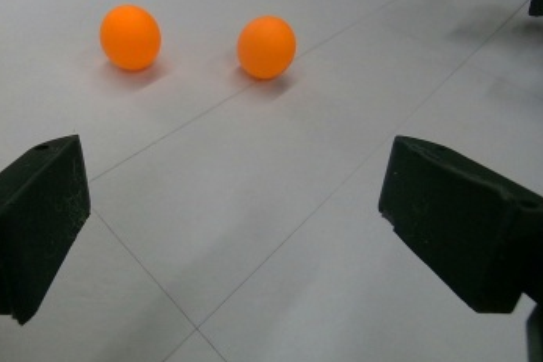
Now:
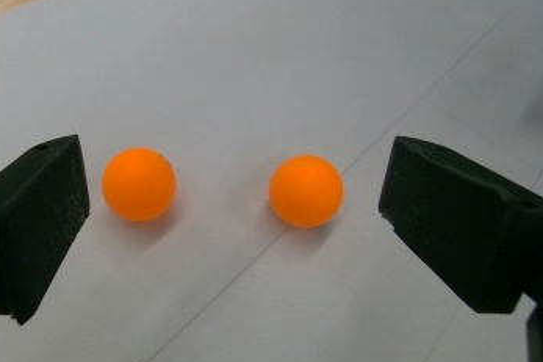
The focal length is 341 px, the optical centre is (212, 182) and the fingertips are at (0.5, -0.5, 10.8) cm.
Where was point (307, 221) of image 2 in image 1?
[268, 71]
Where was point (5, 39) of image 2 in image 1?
out of view
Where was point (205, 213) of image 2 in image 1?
[186, 72]
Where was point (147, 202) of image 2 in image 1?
[138, 51]
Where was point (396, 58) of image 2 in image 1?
out of view
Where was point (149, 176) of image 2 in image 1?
[140, 30]
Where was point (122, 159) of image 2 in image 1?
[118, 12]
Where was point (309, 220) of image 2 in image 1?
[269, 70]
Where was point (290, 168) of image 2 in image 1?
[254, 26]
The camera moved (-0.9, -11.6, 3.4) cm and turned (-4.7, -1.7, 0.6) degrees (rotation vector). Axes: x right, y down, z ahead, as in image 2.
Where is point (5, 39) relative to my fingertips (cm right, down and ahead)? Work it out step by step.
Same point in image 1: out of view, so can't triangulate
Depth by eye ≈ 27.7 cm
Right of the camera ≈ -17.0 cm
Down from the camera ≈ -11.7 cm
Offset = (right, down, depth) − fingertips = (-17.0, -11.7, 27.7) − (0.5, -0.5, 10.8) = (-17.5, -11.2, 16.9) cm
Would the fingertips close on that exact spot? no
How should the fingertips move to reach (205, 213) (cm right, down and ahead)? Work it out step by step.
Same point in image 1: (186, 72)
Lens distortion: small
Corrected for the turn = (186, 72) rotated by (4.7, 1.7, -0.6) degrees = (194, 41)
Parallax in y = 41 − 213 = -172 px
Pixels from centre = 41 − 182 = -141 px
Depth = (focal length × move down − pixels from centre × move ahead) / parallax = (341 × (-11.6) − (-141) × 3.4) / (-172) = (-3955.6 − (-479.4)) / (-172) = -3476.2 / (-172) = 20.2 cm
Right of the camera = (x − centre x) × depth / focal length = (205 − 212) × 20.2 / 341 = -0.4 cm
Down from the camera = (y − centre y) × depth / focal length = (213 − 182) × 20.2 / 341 = 1.8 cm
Offset = (right, down, depth) − fingertips = (-0.4, 1.8, 20.2) − (0.5, -0.5, 10.8) = (-0.9, 2.3, 9.4) cm
Would the fingertips close on that exact spot? no
